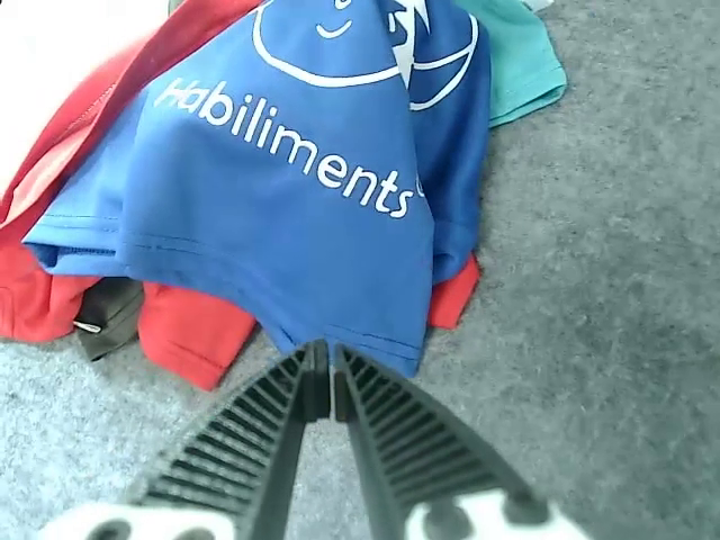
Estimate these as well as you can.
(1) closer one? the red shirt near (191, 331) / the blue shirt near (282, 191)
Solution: the blue shirt
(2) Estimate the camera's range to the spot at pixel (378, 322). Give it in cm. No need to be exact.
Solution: approx. 25 cm
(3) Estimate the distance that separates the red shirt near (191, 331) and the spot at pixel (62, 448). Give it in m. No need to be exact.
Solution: approx. 0.12 m
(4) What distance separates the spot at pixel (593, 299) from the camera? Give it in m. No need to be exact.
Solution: approx. 0.28 m
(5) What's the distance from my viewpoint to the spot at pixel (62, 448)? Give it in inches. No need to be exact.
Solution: approx. 12 in
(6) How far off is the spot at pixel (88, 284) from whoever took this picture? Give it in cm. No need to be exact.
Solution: approx. 27 cm
